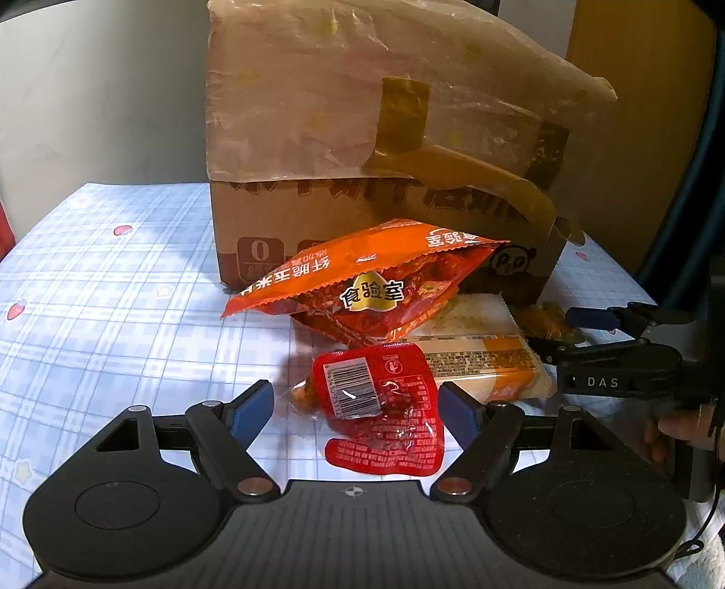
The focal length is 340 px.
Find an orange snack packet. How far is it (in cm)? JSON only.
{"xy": [366, 287], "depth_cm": 16.2}
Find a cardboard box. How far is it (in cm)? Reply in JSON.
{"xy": [263, 221], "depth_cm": 22.7}
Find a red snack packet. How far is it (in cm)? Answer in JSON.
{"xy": [376, 393], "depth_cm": 17.9}
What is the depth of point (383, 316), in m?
0.17
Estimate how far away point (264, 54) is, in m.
0.15
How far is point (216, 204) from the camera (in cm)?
21.5
